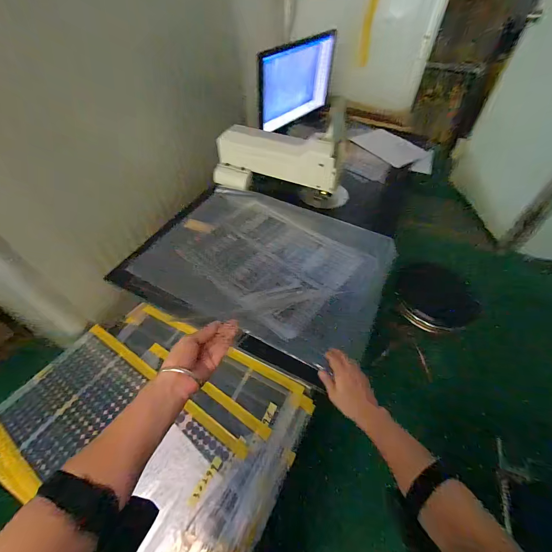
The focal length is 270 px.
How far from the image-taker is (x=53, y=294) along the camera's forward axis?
0.85 metres

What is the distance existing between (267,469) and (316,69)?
4.837 ft

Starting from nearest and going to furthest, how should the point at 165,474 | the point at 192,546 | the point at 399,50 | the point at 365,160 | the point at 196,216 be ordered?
the point at 192,546 < the point at 165,474 < the point at 196,216 < the point at 365,160 < the point at 399,50

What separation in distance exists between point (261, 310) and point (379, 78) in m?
1.57

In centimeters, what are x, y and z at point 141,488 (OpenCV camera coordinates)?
(-31.3, 49.5, 63.7)

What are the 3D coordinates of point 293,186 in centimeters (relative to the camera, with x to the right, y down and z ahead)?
(6.6, -34.9, 106.4)

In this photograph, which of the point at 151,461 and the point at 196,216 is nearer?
the point at 151,461

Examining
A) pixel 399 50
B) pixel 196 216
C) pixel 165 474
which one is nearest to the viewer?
pixel 165 474

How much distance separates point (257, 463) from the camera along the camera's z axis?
0.69 metres

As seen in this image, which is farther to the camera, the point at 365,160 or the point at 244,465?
the point at 365,160

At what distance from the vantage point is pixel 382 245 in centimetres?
84.5

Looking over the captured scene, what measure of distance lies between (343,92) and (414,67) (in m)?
0.37

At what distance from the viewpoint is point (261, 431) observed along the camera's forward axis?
2.385 ft

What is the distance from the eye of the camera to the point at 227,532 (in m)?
0.61

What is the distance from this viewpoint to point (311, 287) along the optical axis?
75.3cm

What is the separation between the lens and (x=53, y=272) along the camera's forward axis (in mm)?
831

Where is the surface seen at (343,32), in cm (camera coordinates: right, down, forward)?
(35.6, -127.6, 143.1)

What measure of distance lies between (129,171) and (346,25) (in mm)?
1327

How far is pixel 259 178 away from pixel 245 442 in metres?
0.90

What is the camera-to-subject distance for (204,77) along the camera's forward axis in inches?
52.83

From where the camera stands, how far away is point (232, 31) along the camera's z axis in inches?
51.04

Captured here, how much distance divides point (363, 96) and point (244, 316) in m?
1.59

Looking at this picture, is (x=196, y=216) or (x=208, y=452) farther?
(x=196, y=216)
